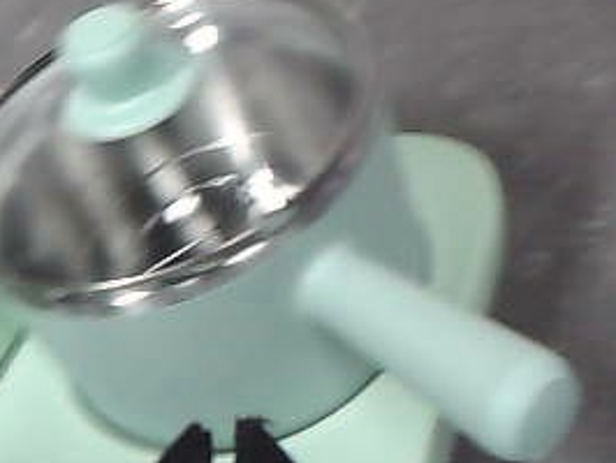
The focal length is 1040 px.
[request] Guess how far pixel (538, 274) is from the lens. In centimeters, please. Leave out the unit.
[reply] 45.0
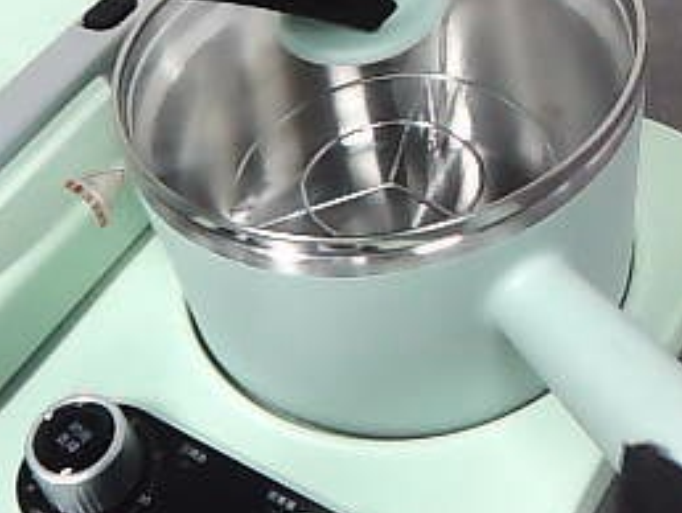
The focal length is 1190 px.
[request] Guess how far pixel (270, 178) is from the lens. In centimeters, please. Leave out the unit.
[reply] 38.0
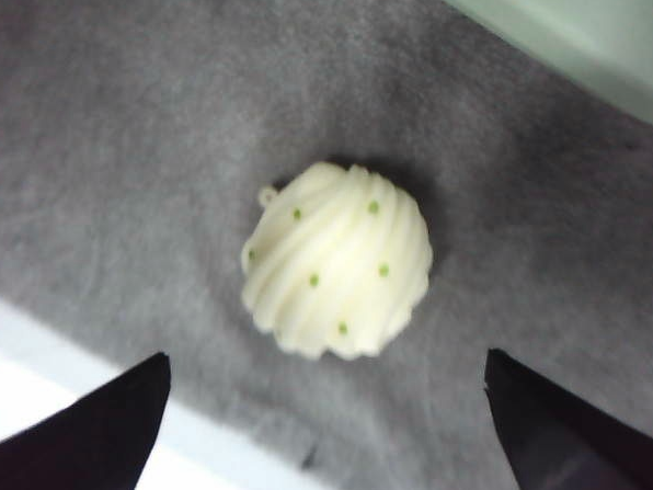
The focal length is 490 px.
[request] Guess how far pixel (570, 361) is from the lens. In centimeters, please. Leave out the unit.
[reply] 16.3
